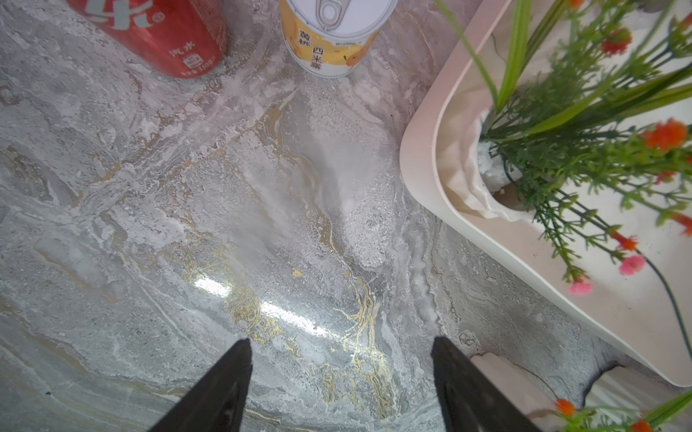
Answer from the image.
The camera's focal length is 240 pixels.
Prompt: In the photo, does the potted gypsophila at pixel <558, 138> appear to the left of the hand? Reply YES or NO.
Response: NO

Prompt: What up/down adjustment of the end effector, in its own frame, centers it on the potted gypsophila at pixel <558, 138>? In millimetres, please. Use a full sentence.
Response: For the arm to point straight at the potted gypsophila at pixel <558, 138>, its up/down shift in the end effector's frame is 65 millimetres up.

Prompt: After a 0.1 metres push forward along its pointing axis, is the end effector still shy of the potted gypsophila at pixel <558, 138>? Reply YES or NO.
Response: NO

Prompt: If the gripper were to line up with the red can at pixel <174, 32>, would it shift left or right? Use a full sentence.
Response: The red can at pixel <174, 32> lies to the gripper's left.

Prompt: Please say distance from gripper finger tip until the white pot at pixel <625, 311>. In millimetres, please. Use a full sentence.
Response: Distance from the claw tips to the white pot at pixel <625, 311> is estimated at 392 millimetres.

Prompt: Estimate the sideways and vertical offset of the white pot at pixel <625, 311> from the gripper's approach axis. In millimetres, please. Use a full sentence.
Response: The alignment correction needed for the white pot at pixel <625, 311> in the gripper's frame is 336 millimetres right and 140 millimetres down.

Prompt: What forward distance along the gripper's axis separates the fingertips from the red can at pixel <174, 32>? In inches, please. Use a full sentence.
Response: Along the gripper's pointing direction, the red can at pixel <174, 32> lies ahead of the fingertips by 3.6 inches.

